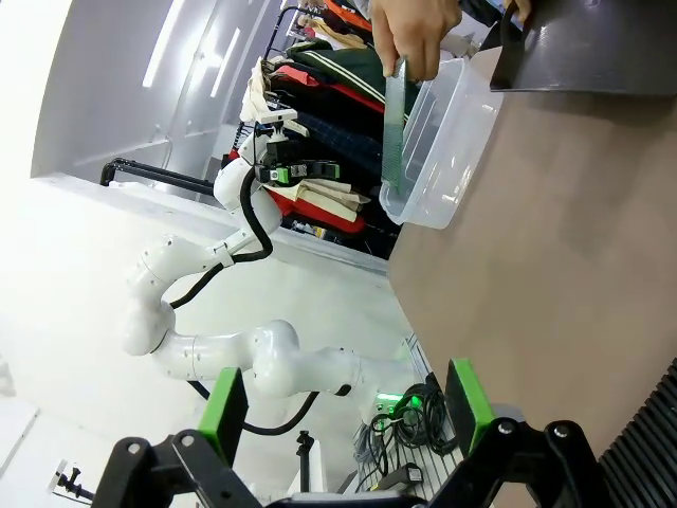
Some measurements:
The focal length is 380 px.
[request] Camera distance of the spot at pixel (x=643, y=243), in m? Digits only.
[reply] 0.279
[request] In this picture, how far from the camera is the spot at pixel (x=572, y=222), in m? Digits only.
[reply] 0.389
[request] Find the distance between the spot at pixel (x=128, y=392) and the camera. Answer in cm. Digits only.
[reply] 217.8
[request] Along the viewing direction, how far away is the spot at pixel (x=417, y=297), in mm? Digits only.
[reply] 752
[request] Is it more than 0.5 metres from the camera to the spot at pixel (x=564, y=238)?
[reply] No
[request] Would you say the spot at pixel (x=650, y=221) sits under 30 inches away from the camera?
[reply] Yes
